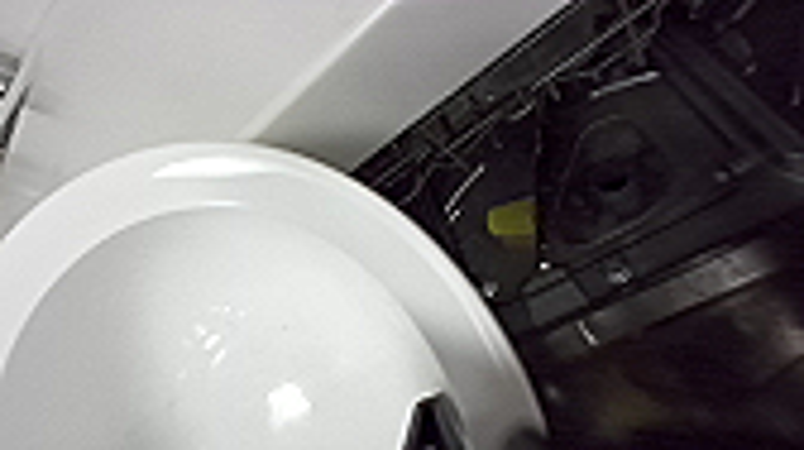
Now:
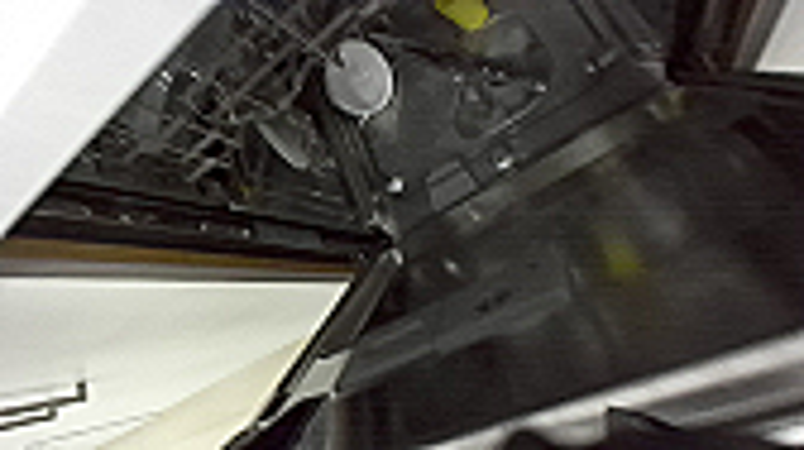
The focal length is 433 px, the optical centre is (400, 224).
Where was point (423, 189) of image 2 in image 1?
[520, 299]
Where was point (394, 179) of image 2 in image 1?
[486, 285]
